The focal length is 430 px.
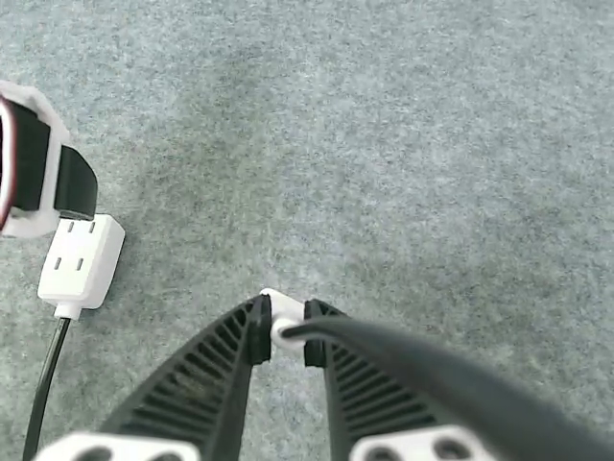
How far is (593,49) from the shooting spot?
0.28 metres

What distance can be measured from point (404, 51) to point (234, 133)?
12.8 centimetres

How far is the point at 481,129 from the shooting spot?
0.27 m

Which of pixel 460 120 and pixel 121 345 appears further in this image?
pixel 460 120

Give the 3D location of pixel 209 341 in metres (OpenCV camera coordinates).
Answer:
(-0.023, 0.028, 0.108)

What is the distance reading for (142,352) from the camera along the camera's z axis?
0.764 ft

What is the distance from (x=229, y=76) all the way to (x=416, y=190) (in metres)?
0.15

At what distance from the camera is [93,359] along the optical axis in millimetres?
234

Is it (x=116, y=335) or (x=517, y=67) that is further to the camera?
(x=517, y=67)

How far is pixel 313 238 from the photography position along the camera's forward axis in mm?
249

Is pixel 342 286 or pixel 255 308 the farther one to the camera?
pixel 342 286

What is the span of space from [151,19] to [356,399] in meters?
0.33

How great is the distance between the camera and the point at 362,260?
0.795 feet

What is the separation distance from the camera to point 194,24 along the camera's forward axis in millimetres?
318

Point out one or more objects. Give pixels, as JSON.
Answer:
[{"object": "small white plug", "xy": [280, 309]}]

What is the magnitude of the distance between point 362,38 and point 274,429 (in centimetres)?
25.2

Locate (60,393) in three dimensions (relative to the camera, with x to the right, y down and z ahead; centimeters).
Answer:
(-12.7, 8.7, 23.0)

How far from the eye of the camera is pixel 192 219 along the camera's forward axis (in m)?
0.26
